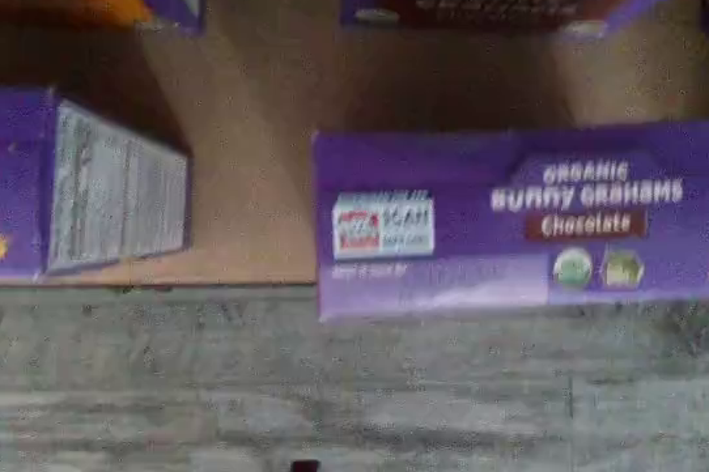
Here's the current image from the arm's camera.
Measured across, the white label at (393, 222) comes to 0.6 inches.
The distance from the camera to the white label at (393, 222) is 7.6 inches.
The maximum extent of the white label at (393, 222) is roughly 1.0 inches.
